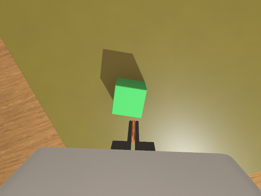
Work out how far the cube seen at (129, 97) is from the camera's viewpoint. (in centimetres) 26.8 cm.
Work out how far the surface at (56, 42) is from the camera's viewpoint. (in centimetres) 28.8 cm.
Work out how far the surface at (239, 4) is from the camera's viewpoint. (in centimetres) 26.5 cm.
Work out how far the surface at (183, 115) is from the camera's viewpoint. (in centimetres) 33.4 cm.
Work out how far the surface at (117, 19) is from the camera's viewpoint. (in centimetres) 27.4 cm.
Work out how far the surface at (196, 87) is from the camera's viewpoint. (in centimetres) 31.4 cm.
